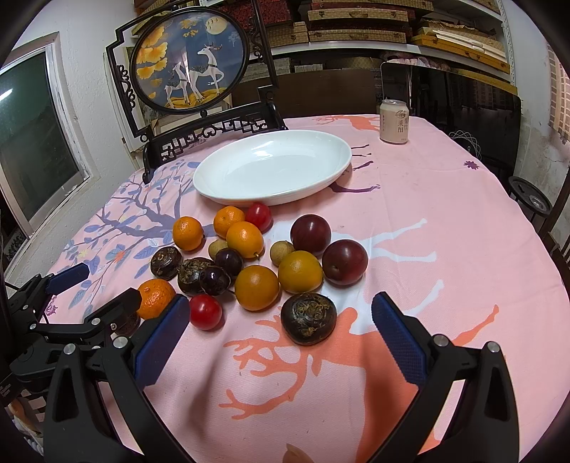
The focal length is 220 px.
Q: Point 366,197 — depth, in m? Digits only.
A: 0.265
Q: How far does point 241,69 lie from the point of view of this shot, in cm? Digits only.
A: 42.6
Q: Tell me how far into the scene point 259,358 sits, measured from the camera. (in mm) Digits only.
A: 141
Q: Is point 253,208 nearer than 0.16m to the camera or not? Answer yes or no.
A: no
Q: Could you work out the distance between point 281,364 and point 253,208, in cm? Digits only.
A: 16.4
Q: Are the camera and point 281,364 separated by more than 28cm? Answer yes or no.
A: no
